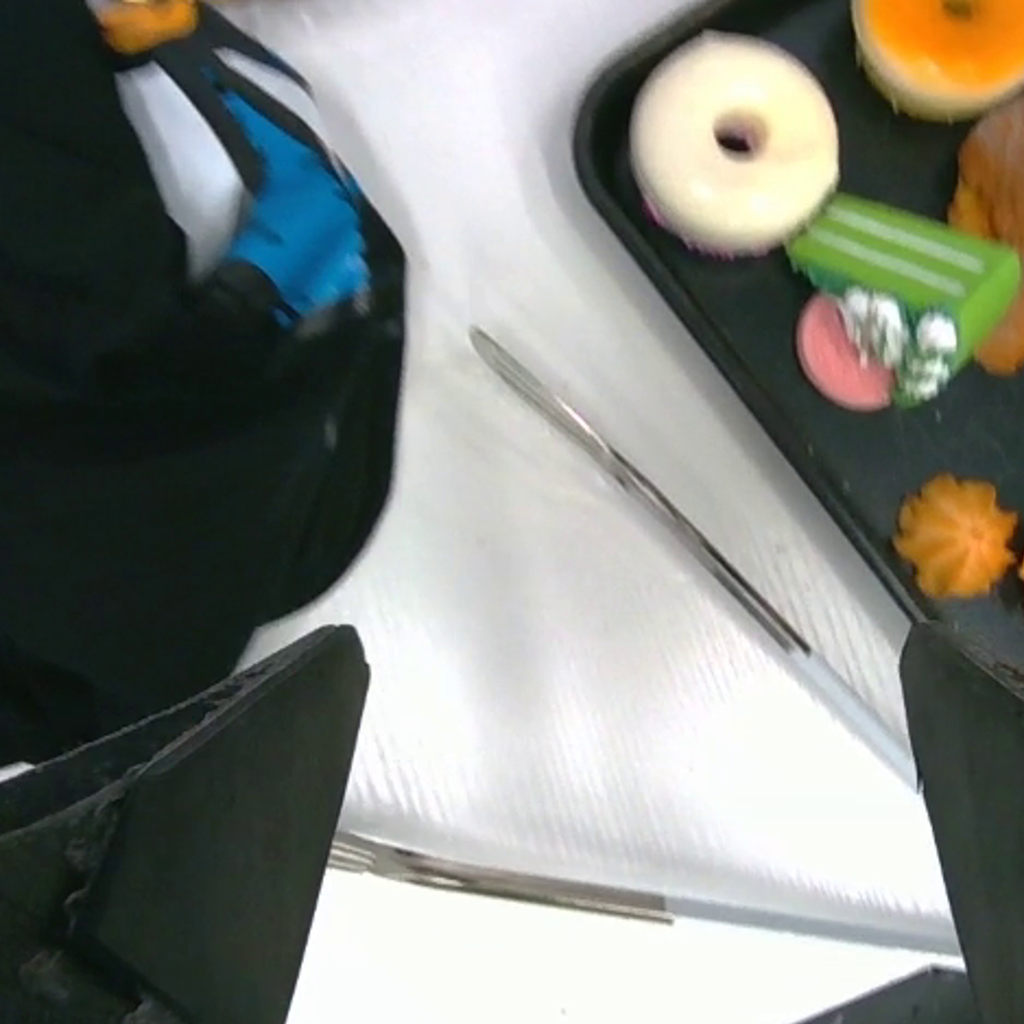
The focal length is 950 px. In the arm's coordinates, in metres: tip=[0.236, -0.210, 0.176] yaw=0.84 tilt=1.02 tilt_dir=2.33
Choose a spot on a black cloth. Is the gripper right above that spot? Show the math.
Black cloth: at (46, 470)
Spot straight below the gripper: (576, 648)
Gap right in the picture ~ -0.139 m
Gap up in the picture ~ 0.046 m
Picture right, in the arm's axes = (cos(yaw), sin(yaw)) = (cos(0.84), sin(0.84)) = (0.667, 0.745)
Picture up, in the arm's axes = (-sin(yaw), cos(yaw)) = (-0.745, 0.667)
Move = gap right * picture right + gap up * picture up = -0.139 * (0.667, 0.745) + 0.046 * (-0.745, 0.667) = (-0.127, -0.073) m
Target = tip + move = (0.236, -0.210) + (-0.127, -0.073) = (0.109, -0.283) m
Distance to move = sqrt((-0.127)**2 + (-0.073)**2) = 0.146 m
Lined up (within 0.02 m)? 0.146 >= 0.02, so no
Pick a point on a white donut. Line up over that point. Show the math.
White donut: at (728, 92)
Spot straight below the gripper: (576, 648)
Gap right in the picture ~ 0.047 m
Gap up in the picture ~ 0.178 m
Picture right, in the arm's axes = (cos(yaw), sin(yaw)) = (cos(0.84), sin(0.84)) = (0.667, 0.745)
Picture up, in the arm's axes = (-sin(yaw), cos(yaw)) = (-0.745, 0.667)
Move = gap right * picture right + gap up * picture up = 0.047 * (0.667, 0.745) + 0.178 * (-0.745, 0.667) = (-0.101, 0.154) m
Target = tip + move = (0.236, -0.210) + (-0.101, 0.154) = (0.135, -0.056) m
Distance to move = sqrt((-0.101)**2 + 0.154**2) = 0.184 m
Lined up before moving (within 0.02 m)? 0.184 >= 0.02, so no
